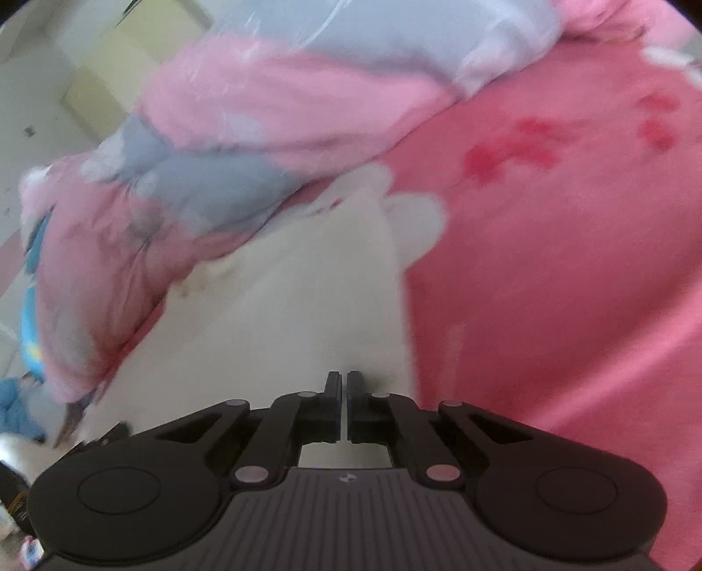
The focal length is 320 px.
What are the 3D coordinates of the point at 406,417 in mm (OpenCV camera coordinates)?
(16, 32, 85)

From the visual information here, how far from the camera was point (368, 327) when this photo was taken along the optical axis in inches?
7.79

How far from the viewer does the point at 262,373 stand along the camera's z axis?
0.742 feet

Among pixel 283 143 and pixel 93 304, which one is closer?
pixel 283 143

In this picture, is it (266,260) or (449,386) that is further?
(266,260)

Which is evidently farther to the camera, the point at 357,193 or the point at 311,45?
the point at 357,193

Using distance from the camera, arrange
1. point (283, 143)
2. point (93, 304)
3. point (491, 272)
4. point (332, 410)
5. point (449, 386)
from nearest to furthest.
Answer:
1. point (332, 410)
2. point (449, 386)
3. point (491, 272)
4. point (283, 143)
5. point (93, 304)

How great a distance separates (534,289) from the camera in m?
0.154

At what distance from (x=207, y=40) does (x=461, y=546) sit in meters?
0.415

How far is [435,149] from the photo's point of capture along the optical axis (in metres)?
0.293

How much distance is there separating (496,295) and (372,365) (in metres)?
0.078

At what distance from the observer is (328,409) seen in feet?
0.316

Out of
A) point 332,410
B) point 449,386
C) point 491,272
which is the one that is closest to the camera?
point 332,410

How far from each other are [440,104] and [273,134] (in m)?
0.187

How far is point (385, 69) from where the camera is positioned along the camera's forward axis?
0.256 meters

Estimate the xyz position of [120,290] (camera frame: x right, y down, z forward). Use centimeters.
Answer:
(-33.9, -1.7, 40.2)

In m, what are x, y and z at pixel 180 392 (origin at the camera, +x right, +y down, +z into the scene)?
(-0.162, 0.087, 0.278)

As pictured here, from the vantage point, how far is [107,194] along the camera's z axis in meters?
0.359

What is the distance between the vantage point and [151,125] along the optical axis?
0.331m

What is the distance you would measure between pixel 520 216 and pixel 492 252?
0.116 ft

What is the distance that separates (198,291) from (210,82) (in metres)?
0.241

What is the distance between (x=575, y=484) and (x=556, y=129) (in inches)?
11.25

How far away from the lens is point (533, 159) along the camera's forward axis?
0.212 m
